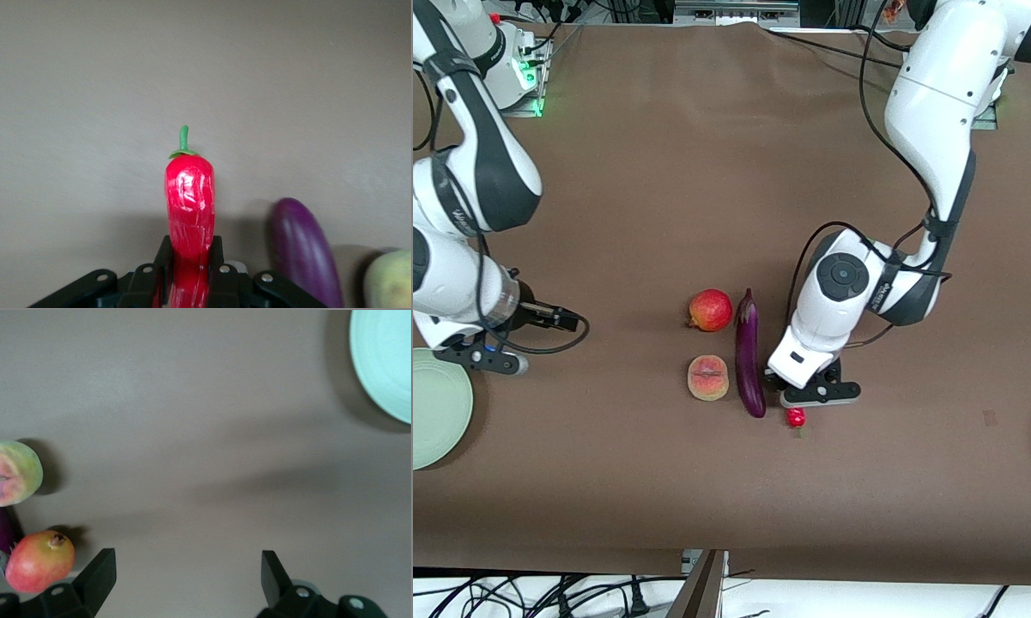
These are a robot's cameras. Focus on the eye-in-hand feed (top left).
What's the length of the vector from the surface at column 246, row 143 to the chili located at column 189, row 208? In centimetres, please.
9.2 cm
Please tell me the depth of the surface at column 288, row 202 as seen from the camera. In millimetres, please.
177 mm
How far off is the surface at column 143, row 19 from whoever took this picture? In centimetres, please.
21.1 cm
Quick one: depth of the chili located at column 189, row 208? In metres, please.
0.131 m
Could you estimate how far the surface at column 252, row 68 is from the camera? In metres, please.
0.214 m
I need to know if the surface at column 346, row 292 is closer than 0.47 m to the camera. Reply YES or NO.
YES
